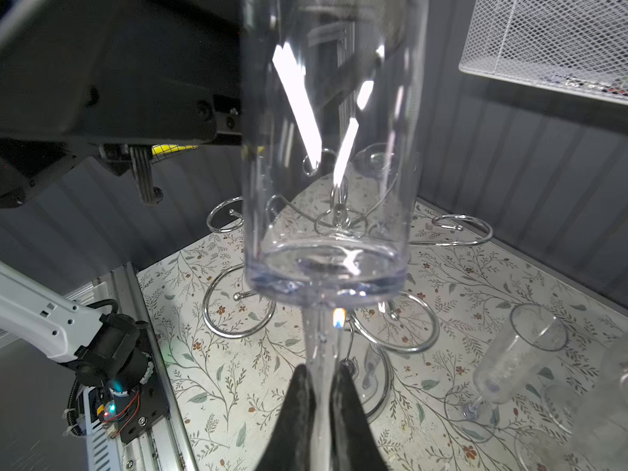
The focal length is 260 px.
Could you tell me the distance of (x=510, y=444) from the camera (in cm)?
37.4

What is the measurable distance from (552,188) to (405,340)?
1.339 ft

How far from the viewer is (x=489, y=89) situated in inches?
20.24

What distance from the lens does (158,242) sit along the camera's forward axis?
736 mm

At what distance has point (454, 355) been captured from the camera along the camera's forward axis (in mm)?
463

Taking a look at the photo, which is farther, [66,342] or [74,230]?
[74,230]

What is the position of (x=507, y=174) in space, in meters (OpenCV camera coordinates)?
(0.428, -0.126, 0.565)

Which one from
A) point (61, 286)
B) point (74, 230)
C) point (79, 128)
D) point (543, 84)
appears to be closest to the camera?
point (79, 128)

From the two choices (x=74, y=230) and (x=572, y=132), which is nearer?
(x=572, y=132)

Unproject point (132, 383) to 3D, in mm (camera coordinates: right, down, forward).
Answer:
(-310, 237, 467)

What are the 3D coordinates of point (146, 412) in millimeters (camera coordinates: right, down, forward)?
(-275, 274, 452)

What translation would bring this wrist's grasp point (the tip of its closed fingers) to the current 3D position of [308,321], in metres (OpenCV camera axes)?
(-0.004, -0.017, 0.010)

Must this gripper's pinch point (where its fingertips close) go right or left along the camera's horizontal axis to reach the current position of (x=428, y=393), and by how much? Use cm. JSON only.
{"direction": "right", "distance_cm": 18.5}

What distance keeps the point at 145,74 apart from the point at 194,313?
1.879 ft

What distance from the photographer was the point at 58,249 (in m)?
0.606

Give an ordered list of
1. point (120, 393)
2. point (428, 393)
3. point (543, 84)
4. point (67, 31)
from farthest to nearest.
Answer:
point (120, 393)
point (428, 393)
point (543, 84)
point (67, 31)

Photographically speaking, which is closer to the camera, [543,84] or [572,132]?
[543,84]

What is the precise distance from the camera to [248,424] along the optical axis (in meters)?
0.432

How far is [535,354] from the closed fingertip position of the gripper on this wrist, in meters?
0.251

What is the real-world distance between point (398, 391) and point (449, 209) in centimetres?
49.4

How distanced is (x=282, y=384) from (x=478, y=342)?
1.177 feet

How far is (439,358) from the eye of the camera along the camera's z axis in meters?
0.464

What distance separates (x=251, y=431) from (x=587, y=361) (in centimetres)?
56.5

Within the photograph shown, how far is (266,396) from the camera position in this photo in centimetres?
45.8

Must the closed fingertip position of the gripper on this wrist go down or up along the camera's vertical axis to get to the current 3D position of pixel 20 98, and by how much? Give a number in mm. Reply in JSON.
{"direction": "up", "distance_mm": 77}

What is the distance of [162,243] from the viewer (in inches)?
29.25

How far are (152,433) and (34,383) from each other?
27.7 cm
